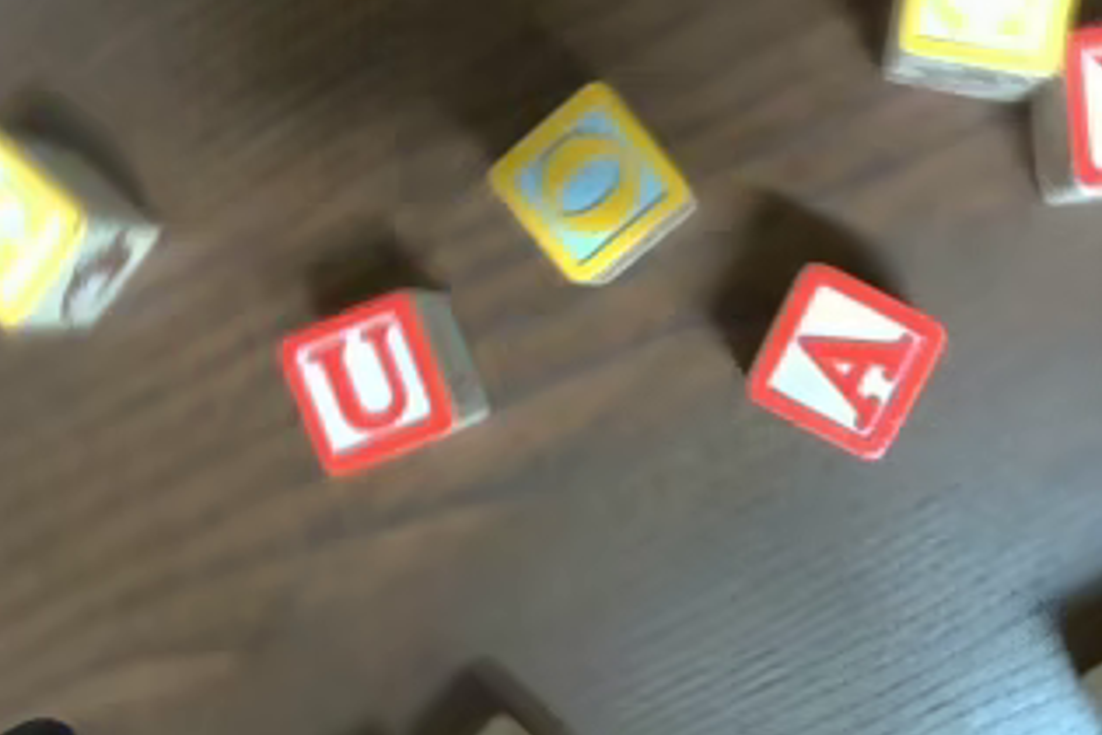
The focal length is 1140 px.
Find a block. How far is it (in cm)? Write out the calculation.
Pixel: (848, 358)
Edge pixels: (774, 325), (918, 397)
Size in pixels = √((918 − 774)² + (397 − 325)²) = 161 px
Physical size ≈ 3.1 cm
Distance from the camera = focal length × physical size / size in pixels = 1140 × 3.1 / 161 = 22.0 cm
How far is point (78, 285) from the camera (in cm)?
25.0
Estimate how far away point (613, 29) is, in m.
0.251
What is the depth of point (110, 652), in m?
0.275
